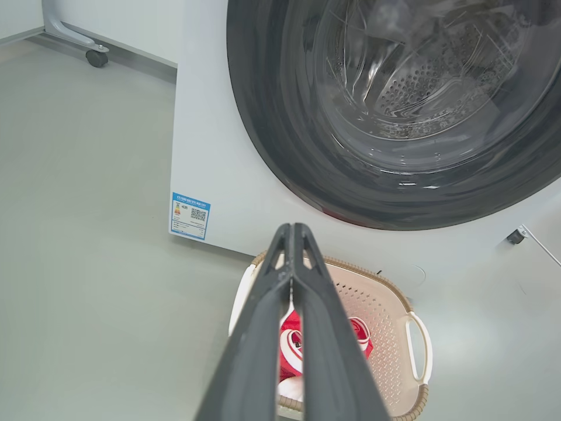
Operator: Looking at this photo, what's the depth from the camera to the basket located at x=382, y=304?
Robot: About 0.515 m.
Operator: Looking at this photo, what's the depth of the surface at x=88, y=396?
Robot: About 0.382 m.
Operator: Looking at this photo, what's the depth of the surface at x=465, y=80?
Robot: About 0.382 m.
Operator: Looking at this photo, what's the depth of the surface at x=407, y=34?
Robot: About 0.351 m.
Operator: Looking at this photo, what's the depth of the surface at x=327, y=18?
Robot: About 0.320 m.
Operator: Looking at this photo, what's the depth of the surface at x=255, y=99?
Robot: About 0.361 m.
